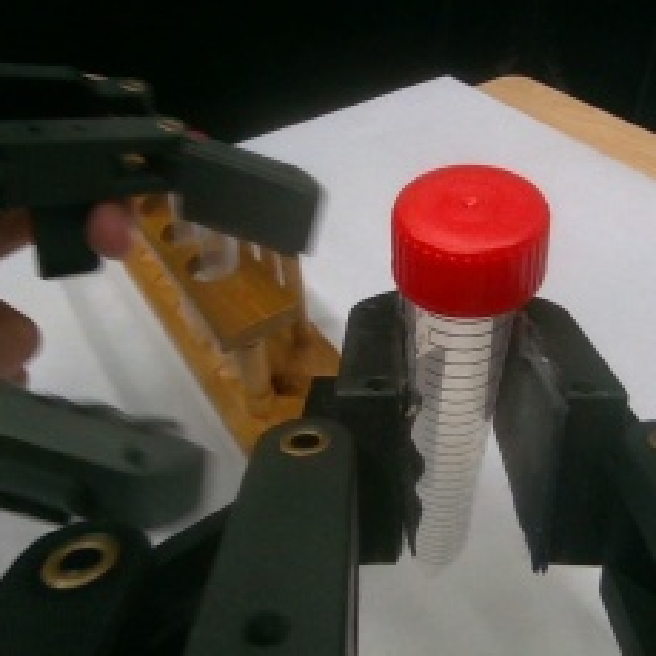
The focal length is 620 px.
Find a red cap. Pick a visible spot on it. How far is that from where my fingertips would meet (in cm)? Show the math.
Where the fingertips would meet: at (441, 349), depth ≈ 11.2 cm
Red cap: at (469, 238), depth ≈ 6.5 cm
Forward = object depth - fingertip depth = 6.5 - 11.2 = -4.7 cm
Right of the fingertips ≈ -0.1 cm
Down from the fingertips ≈ -1.4 cm
Straight-line distance = √(forward² + right² + down²) = √((-4.7)² + (-0.1)² + (-1.4)²) = 4.9 cm
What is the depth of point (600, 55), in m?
1.512
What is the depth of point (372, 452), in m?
0.072
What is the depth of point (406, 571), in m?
0.255
